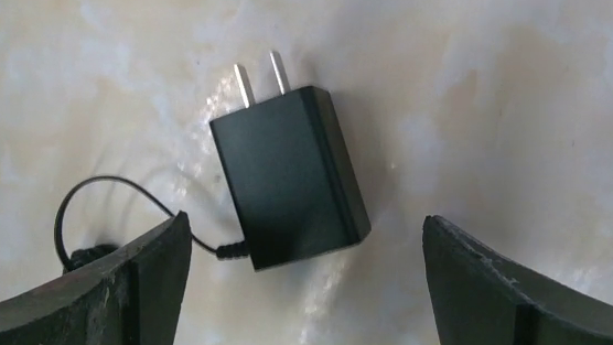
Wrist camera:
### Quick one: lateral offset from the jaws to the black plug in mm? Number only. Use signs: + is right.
-4

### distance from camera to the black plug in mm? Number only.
138

